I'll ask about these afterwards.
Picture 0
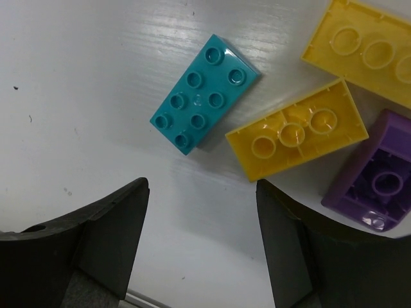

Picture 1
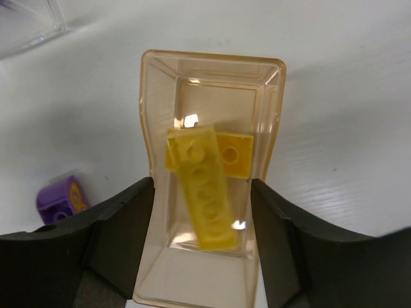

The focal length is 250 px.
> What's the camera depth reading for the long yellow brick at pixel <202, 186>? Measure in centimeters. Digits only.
17.1
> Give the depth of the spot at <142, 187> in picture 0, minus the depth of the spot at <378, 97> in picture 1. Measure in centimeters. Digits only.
-5.0
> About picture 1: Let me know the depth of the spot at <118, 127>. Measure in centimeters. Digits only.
21.4
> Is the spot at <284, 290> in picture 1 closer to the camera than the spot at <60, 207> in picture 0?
yes
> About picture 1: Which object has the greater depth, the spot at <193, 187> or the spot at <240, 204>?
spot at <240, 204>
